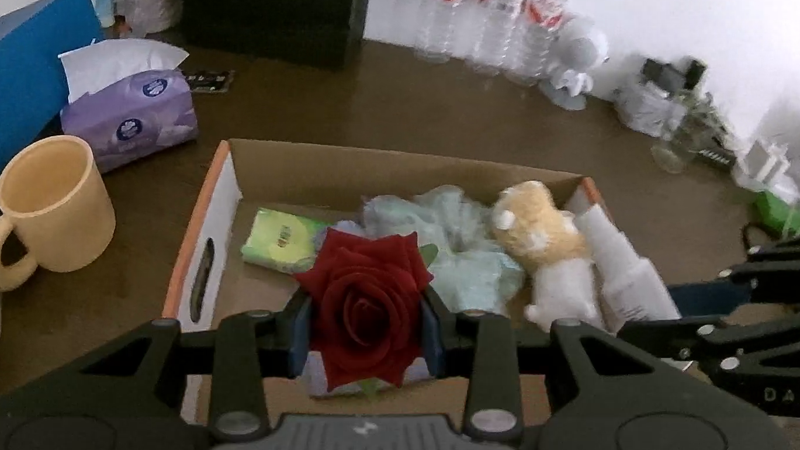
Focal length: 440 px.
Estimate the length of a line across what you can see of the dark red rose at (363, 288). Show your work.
True size ≈ 4.9 cm
Edges: (361, 237), (369, 378)
Apparent size = √((369 − 361)² + (378 − 237)²) = 141 px
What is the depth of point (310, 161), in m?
0.365
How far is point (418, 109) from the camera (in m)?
0.550
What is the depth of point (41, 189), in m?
0.315
